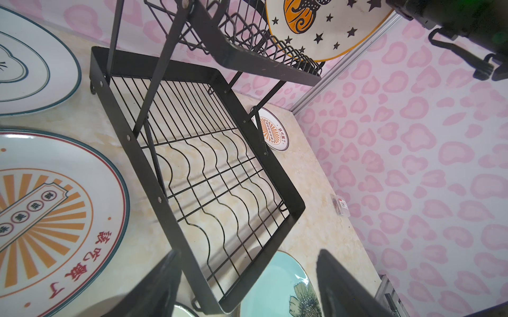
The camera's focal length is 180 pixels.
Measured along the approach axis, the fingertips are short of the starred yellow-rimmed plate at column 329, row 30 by 0.30 m.
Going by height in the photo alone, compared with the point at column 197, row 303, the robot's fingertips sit higher.
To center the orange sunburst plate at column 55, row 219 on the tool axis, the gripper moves 0.22 m left and 0.06 m down.
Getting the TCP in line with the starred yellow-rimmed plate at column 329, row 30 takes 0.14 m right and 0.14 m up.
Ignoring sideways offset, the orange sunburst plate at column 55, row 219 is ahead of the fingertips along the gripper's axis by 0.10 m.
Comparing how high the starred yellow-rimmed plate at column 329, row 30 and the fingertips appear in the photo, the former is higher.
